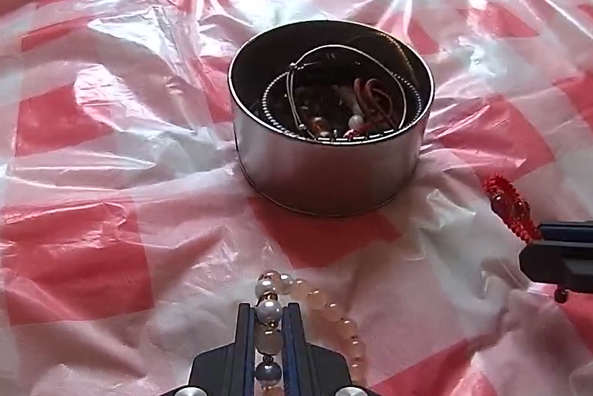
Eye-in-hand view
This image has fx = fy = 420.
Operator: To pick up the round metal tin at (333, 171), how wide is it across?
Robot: 3.5 in
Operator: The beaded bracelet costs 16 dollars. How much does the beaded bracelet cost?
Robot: The beaded bracelet costs 16 dollars.
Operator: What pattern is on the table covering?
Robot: Red and white checks
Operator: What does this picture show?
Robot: A gripper holds a beaded bracelet near a round metal tin of jewelry on a shiny table covering.
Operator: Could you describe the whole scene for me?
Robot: A round metal tin holding bracelets and cords sits on a wrinkled, shiny red and white checked covering. In front of it, dark gripper jaws are around a bracelet of pale, peach and grey beads. At the right edge, another dark gripper-like part is next to a red beaded piece.
